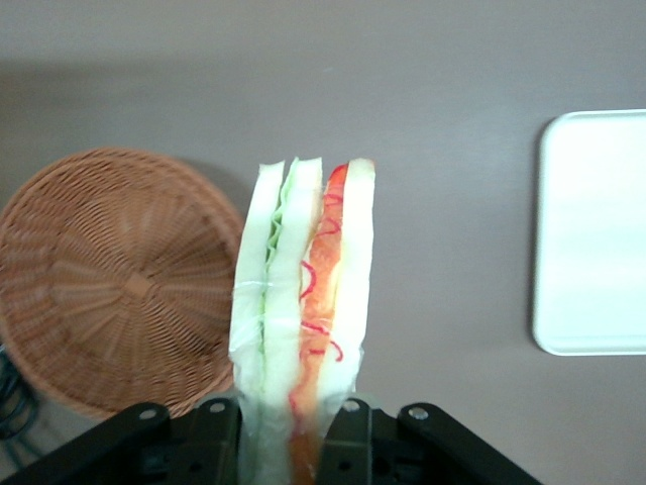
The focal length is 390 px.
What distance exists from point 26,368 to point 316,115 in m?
0.412

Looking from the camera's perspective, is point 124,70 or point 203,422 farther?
point 124,70

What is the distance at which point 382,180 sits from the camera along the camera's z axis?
0.430 meters

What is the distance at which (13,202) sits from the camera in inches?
15.53

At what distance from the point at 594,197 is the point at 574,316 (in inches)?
5.25

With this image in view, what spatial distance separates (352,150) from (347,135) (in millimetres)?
16

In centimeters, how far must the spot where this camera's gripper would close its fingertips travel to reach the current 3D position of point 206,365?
31.5

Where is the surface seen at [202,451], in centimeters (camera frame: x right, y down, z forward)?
(-2.8, 4.7, 8.9)

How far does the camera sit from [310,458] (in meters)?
0.109

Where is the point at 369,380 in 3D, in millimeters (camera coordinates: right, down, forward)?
(52, 157, 463)

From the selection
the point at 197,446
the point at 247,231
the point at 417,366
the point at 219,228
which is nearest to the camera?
the point at 197,446

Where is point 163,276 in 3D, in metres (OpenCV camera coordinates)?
(-0.182, 0.032, 0.436)

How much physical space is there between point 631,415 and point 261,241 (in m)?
0.530

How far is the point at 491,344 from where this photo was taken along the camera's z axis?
1.481 feet

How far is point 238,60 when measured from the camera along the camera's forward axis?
1.367ft

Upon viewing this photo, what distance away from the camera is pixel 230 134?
42.8cm

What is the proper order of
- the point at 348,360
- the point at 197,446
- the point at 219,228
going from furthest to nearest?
the point at 219,228 > the point at 348,360 > the point at 197,446

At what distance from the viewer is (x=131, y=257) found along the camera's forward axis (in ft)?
1.425

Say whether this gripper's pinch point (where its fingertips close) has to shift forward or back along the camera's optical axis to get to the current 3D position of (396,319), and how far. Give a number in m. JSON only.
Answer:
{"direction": "forward", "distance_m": 0.288}

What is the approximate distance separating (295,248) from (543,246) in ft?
1.245

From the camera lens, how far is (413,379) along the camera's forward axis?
46.1 cm

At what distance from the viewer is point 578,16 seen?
39.9 cm

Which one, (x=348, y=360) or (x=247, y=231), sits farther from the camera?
(x=247, y=231)

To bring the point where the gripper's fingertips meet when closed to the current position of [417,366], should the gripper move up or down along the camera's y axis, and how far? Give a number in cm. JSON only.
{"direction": "down", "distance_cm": 8.7}

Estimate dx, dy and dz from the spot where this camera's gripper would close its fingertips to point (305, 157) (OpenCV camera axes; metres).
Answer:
(-0.010, -0.152, 0.265)

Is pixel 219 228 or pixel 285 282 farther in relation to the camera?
pixel 219 228

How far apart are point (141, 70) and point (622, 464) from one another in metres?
0.714
